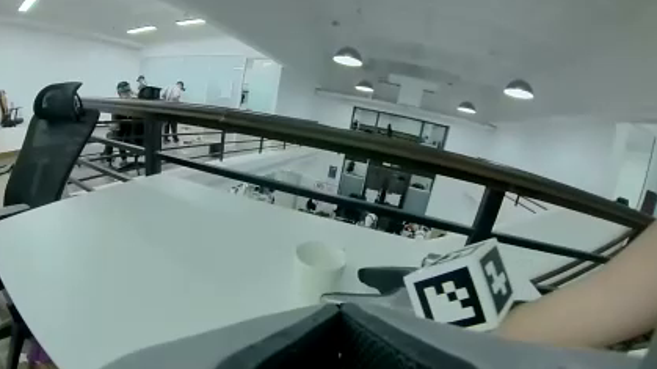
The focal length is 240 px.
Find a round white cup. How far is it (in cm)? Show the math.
Position in the image: (320, 261)
Endpoints: (295, 272), (341, 272)
Size in pixels = 341 - 295 = 46 px
Actual size ≈ 6.8 cm
Distance = focal length · actual size / size in pixels = 240 · 6.8 / 46 = 35.5 cm
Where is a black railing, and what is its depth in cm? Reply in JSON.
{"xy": [414, 159], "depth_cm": 70.2}
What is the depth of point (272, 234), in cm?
55.5
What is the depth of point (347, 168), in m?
8.75
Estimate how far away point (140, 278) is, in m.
0.30
